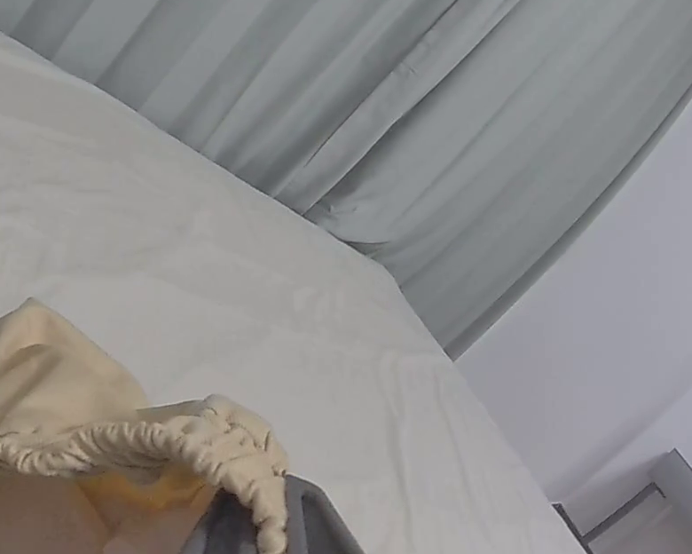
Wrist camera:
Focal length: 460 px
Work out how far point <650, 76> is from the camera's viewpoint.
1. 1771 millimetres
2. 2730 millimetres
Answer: 1. 1771 millimetres
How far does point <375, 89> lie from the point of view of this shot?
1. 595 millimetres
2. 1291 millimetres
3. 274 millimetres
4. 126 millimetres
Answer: 2. 1291 millimetres
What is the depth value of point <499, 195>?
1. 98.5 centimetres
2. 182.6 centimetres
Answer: 2. 182.6 centimetres
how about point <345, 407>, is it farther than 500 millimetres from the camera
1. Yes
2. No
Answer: 1. Yes
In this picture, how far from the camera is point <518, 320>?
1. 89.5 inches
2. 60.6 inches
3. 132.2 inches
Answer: 1. 89.5 inches
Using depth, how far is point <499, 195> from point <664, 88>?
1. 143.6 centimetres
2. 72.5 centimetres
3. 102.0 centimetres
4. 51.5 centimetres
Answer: 3. 102.0 centimetres
